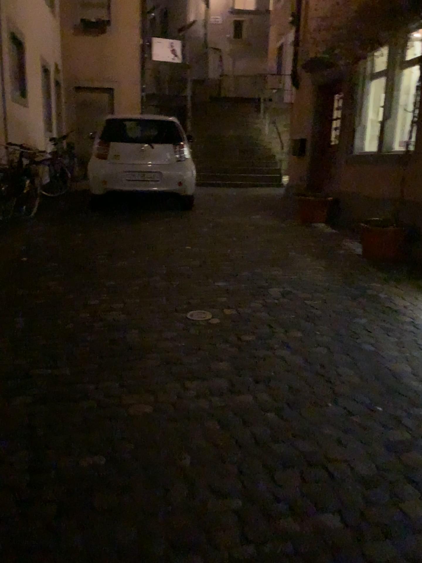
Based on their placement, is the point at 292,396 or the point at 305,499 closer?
the point at 305,499

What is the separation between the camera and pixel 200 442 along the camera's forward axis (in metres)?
2.06

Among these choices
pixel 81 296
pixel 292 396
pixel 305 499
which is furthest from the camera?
pixel 81 296

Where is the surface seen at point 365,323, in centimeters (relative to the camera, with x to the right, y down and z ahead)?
(110, 34, 331)

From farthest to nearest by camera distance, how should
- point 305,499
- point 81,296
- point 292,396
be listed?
point 81,296
point 292,396
point 305,499

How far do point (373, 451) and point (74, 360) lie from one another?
1701 mm

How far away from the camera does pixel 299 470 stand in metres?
1.89

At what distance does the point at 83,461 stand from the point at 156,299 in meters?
1.88

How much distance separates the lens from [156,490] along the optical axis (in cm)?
179

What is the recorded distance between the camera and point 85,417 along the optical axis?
7.25 ft

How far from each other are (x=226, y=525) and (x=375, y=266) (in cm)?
356

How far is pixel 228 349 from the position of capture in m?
2.91

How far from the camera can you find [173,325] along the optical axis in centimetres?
325

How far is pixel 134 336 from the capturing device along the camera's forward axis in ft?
10.1

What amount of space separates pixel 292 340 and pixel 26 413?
64.2 inches

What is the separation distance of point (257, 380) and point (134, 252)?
274 centimetres

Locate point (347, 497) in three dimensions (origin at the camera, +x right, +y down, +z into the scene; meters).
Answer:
(0.52, 0.83, 1.75)

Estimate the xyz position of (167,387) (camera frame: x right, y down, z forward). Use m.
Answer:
(-0.23, 0.60, 2.49)

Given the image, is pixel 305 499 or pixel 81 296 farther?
pixel 81 296

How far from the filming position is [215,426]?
85.0 inches

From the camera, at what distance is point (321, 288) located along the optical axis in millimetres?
3977

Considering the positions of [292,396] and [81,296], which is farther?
[81,296]

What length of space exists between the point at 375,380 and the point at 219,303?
4.61 feet
